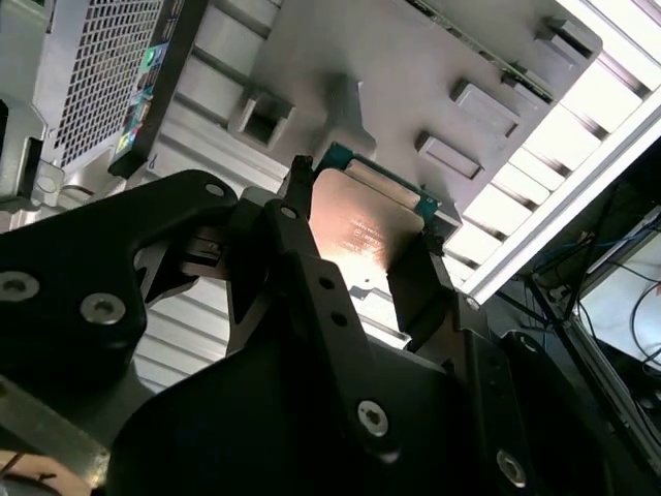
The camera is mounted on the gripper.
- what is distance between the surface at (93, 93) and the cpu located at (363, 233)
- 17.6 centimetres
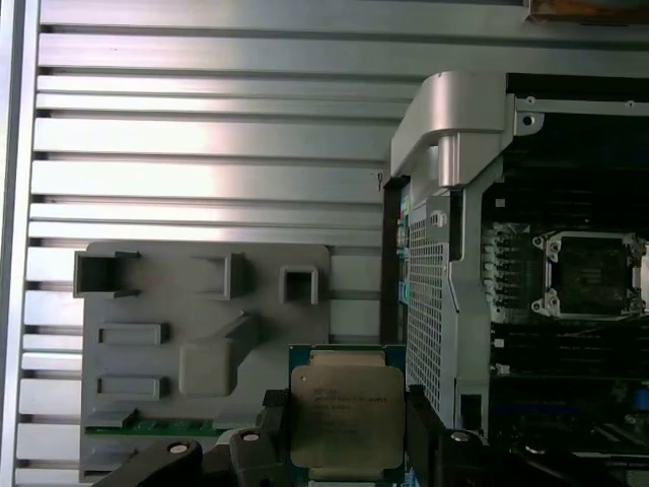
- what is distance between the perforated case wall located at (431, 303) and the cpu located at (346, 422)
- 11.4 centimetres
